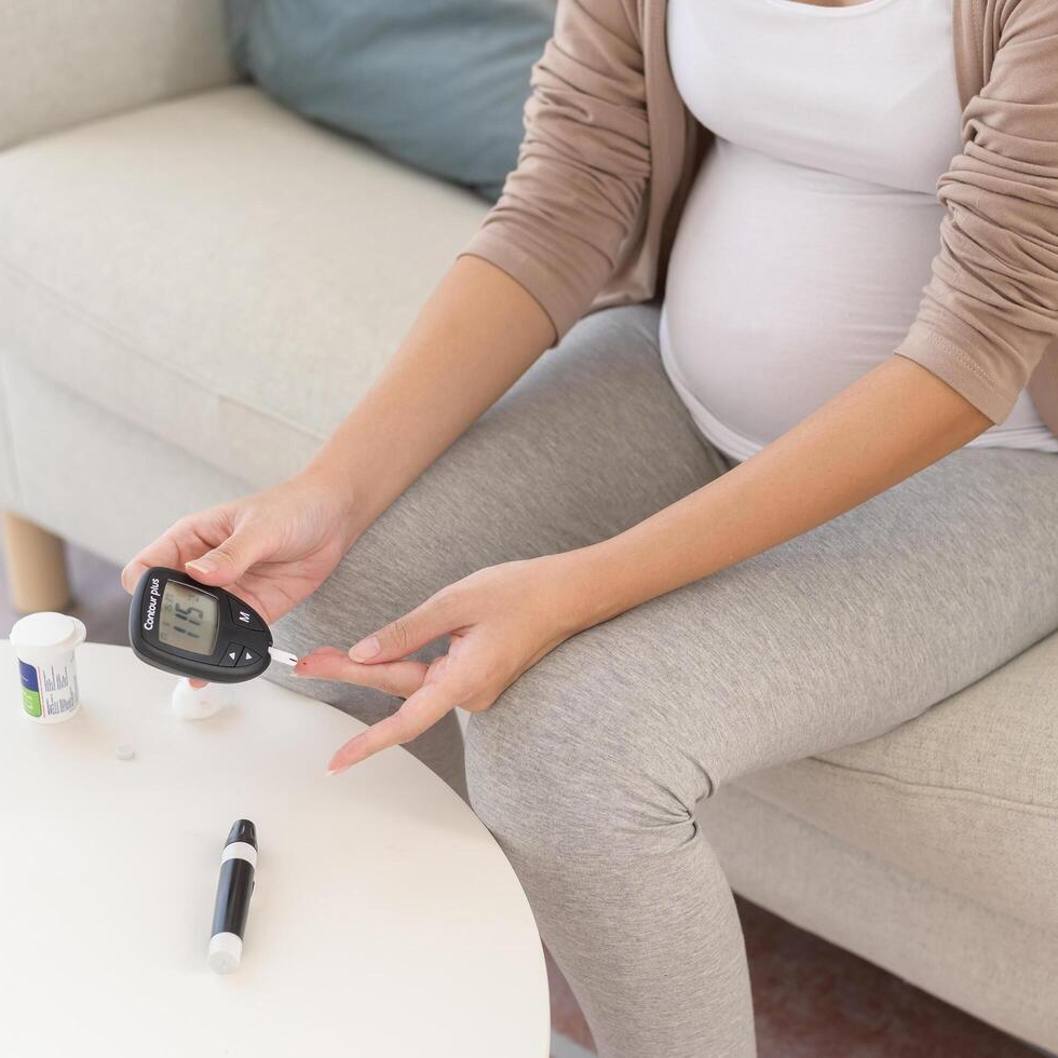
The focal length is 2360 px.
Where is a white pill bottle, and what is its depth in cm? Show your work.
Pixel: (49, 665)
Edges: (45, 613), (52, 722)
Apparent size = sqrt((52 - 45)**2 + (722 - 613)**2) = 109 px
True size ~ 6.0 cm
Depth = focal length * true size / apparent size = 2360 * 6.0 / 109 = 129.9 cm
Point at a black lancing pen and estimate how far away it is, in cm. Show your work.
Pixel: (232, 896)
Edges: (220, 973), (245, 819)
Apparent size = sqrt((245 - 220)**2 + (973 - 819)**2) = 156 px
True size ~ 7.8 cm
Depth = focal length * true size / apparent size = 2360 * 7.8 / 156 = 118.0 cm
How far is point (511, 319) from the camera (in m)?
1.505
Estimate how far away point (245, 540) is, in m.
1.322
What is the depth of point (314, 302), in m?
1.753
